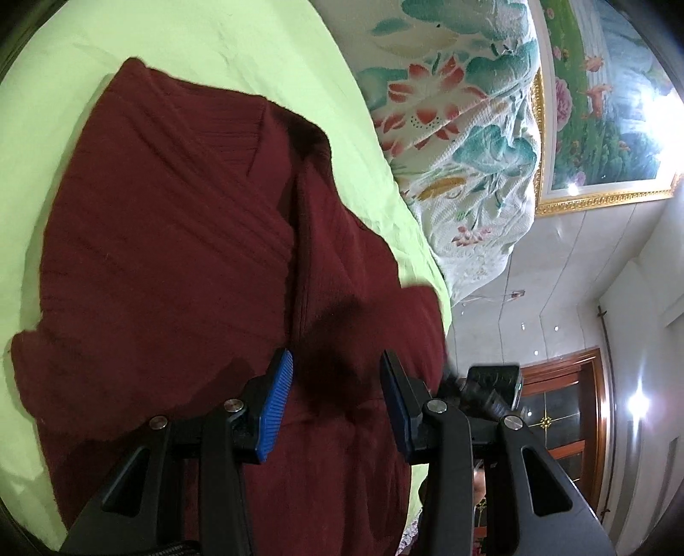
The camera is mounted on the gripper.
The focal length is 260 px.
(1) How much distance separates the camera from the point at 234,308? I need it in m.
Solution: 0.136 meters
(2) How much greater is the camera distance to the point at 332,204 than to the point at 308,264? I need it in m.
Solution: 0.039 meters
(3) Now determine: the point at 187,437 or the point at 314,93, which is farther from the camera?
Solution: the point at 314,93
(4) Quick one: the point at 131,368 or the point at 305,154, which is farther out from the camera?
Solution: the point at 305,154
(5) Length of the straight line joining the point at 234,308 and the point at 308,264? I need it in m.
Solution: 0.057 meters
